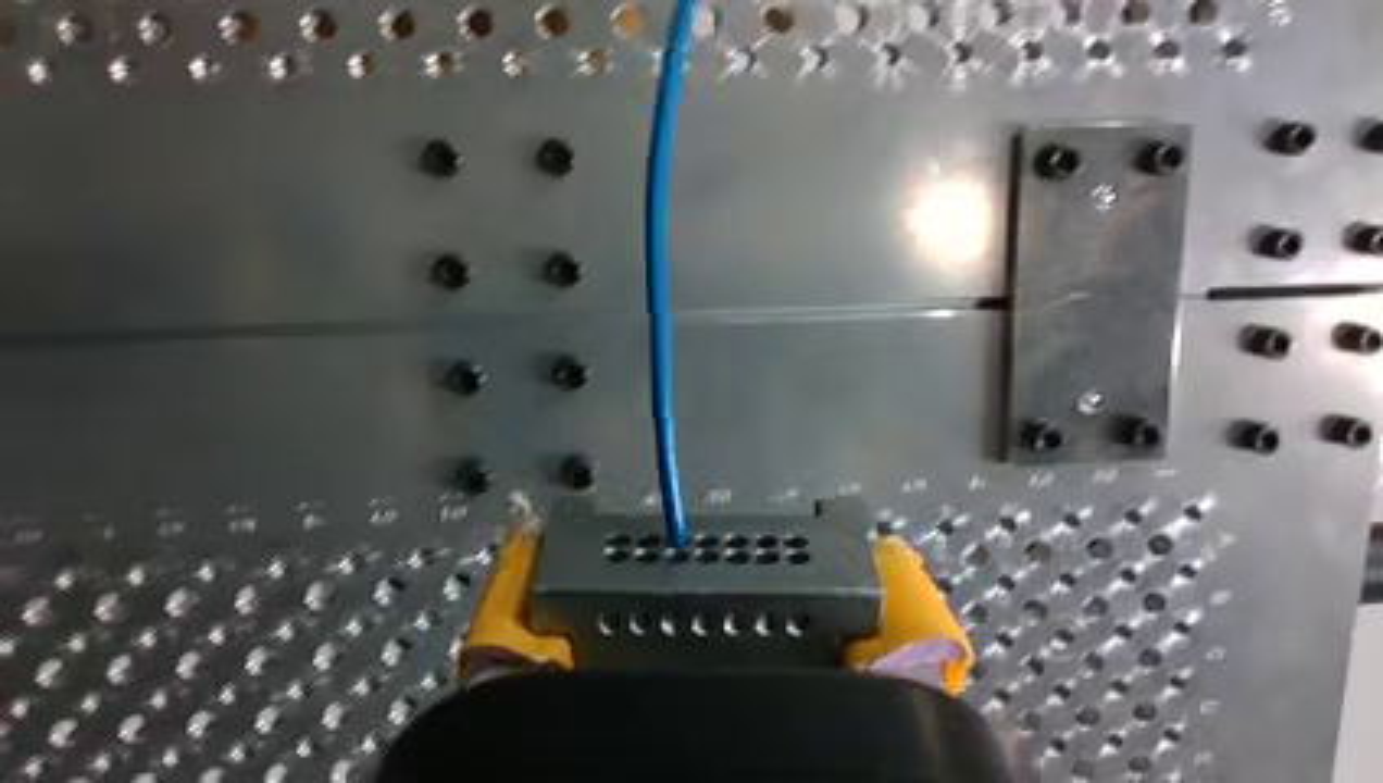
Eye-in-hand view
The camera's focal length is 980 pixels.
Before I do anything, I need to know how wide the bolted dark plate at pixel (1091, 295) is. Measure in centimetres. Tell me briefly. Probably around 5.0 centimetres.
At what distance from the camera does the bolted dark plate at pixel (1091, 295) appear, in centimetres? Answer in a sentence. The depth is 28.8 centimetres.
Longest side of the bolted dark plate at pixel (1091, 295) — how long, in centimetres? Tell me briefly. 9.8 centimetres or so.
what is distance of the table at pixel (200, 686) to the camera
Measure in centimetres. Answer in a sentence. I'd say 29.7 centimetres.
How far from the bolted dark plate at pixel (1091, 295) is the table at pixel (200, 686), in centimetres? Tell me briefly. Just about 28.9 centimetres.
